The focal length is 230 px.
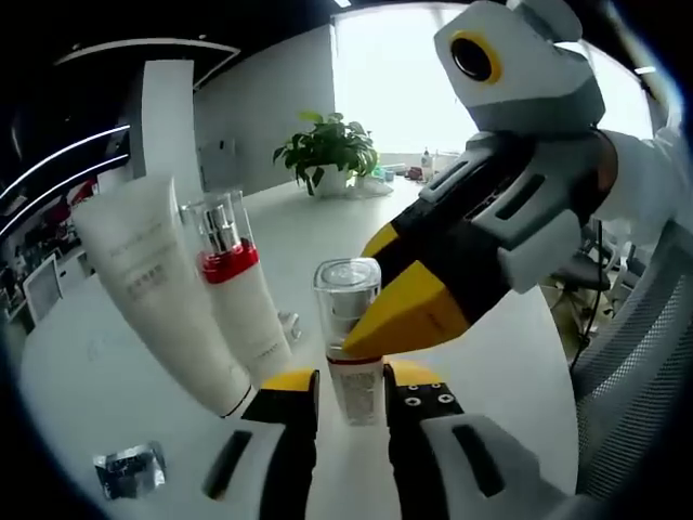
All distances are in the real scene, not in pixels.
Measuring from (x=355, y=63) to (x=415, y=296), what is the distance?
264.5 centimetres

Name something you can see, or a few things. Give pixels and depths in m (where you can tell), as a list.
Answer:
- small crinkled foil sachet [130, 469]
- potted green plant [325, 152]: 0.735 m
- round white table [509, 358]: 0.172 m
- red-edged label [362, 392]: 0.103 m

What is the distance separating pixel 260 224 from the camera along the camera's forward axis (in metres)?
0.604

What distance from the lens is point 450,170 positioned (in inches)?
4.40

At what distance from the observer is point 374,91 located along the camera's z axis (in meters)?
1.838

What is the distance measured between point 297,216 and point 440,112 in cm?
194.6

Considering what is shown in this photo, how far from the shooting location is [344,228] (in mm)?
519

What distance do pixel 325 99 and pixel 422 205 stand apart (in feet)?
8.257

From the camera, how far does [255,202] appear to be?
92.1cm

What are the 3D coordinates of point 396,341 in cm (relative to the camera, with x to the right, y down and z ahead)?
(1.6, 2.8, 7.4)

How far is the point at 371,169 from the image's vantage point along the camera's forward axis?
34.12 inches

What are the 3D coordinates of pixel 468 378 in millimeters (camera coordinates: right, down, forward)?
(104, 106, 165)

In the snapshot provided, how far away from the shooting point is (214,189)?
9.480 feet

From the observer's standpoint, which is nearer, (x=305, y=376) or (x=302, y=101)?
(x=305, y=376)

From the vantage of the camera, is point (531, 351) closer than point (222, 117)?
Yes

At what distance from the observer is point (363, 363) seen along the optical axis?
9.3cm

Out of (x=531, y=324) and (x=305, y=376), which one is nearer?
(x=305, y=376)

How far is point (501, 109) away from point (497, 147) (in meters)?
0.024
